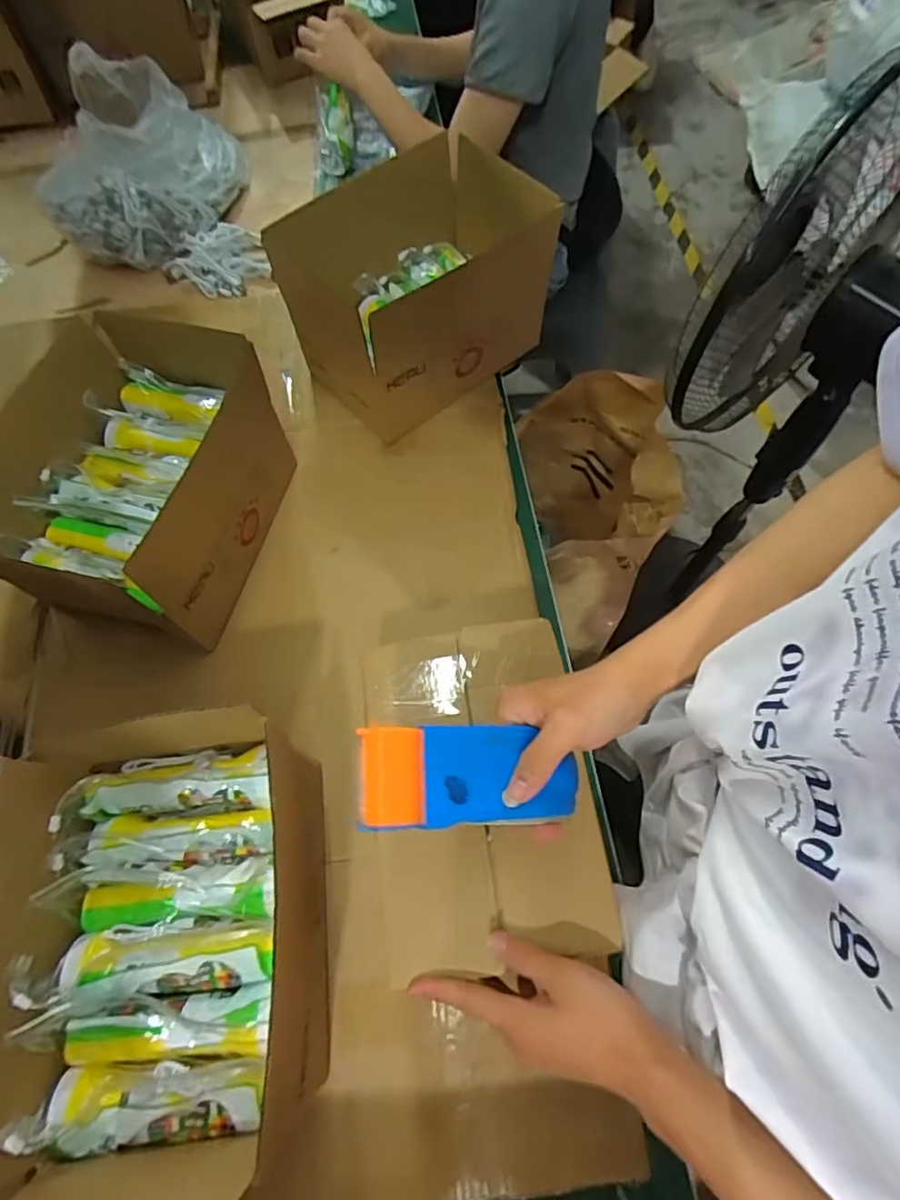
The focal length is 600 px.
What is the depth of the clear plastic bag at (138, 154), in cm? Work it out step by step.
Endpoints: (74, 43), (265, 276)
Actual span: about 45.1 cm
Span in pixels = sqrt((265 - 74)^2 + (276 - 43)^2) = 301 px
Distance from the camera = focal length * actual span / span in pixels = 600 * 45.1 / 301 = 89.9 cm
